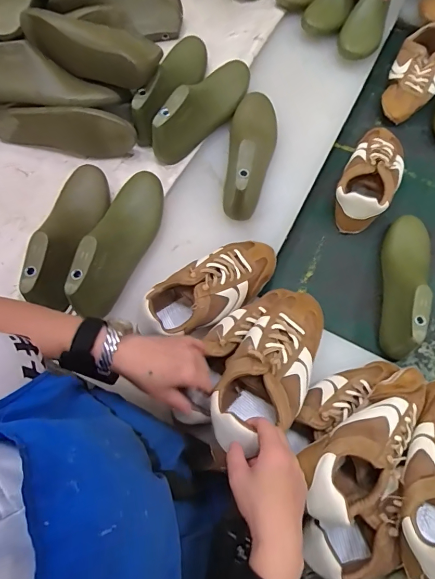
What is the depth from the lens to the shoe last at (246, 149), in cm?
68.7
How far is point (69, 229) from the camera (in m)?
0.58
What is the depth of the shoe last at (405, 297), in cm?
66.3
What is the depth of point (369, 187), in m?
0.72
